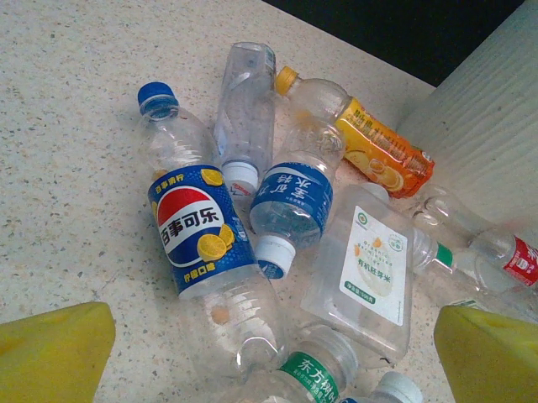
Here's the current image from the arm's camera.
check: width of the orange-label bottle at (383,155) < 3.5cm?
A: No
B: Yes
A

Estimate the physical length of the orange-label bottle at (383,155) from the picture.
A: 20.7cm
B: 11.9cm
B

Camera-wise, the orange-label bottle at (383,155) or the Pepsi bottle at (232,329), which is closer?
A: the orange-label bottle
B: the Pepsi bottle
B

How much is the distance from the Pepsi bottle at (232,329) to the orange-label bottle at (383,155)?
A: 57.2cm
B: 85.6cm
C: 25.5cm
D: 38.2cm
C

